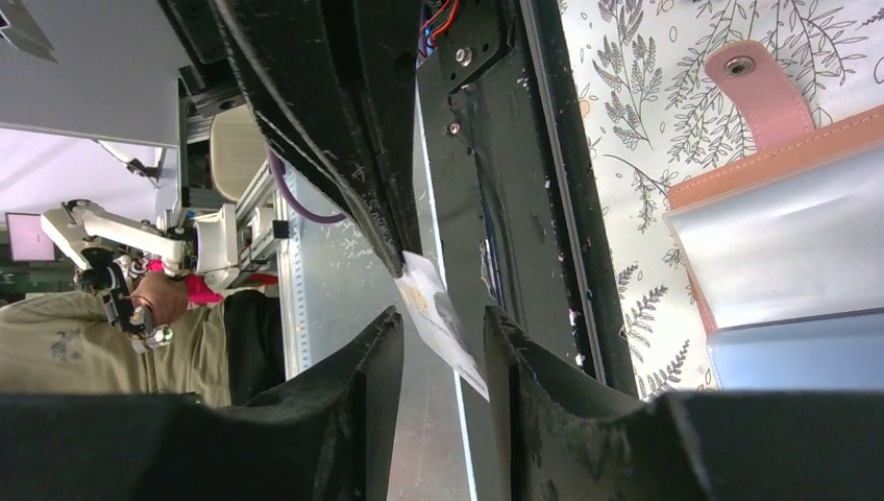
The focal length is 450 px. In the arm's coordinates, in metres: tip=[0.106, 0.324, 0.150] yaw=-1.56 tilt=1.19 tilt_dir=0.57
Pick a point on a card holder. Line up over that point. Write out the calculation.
Card holder: pixel (775, 221)
Going straight down, the gripper lands at: (665, 295)
Offset right in the picture ≈ 0.052 m
Offset up in the picture ≈ 0.033 m
Picture right, in the arm's axes = (cos(yaw), sin(yaw)) = (cos(-1.56), sin(-1.56)) = (0.011, -1.000)
Picture up, in the arm's axes = (-sin(yaw), cos(yaw)) = (1.000, 0.011)
Move = offset right * picture right + offset up * picture up = 0.052 * (0.011, -1.000) + 0.033 * (1.000, 0.011) = (0.034, -0.052) m
Target = tip + move = (0.106, 0.324) + (0.034, -0.052) = (0.140, 0.272) m
Distance to move = sqrt(0.034^2 + (-0.052)^2) = 0.062 m
Lined up before moving (within 0.02 m)? 0.062 >= 0.02, so no
